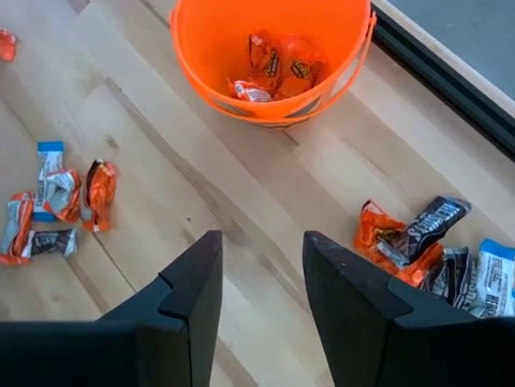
Along the hand's own axes, what displacement gets it to the orange bucket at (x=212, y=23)?
A. left by 3.4 cm, up by 8.7 cm and forward by 25.2 cm B. left by 3.4 cm, down by 8.7 cm and forward by 25.2 cm C. right by 3.4 cm, down by 8.7 cm and forward by 25.2 cm D. right by 3.4 cm, up by 8.7 cm and forward by 25.2 cm
A
Compute the distance between the fingertips and the orange wrapper at (x=101, y=181).
A. 59.1 cm B. 31.3 cm C. 211.5 cm D. 111.8 cm
B
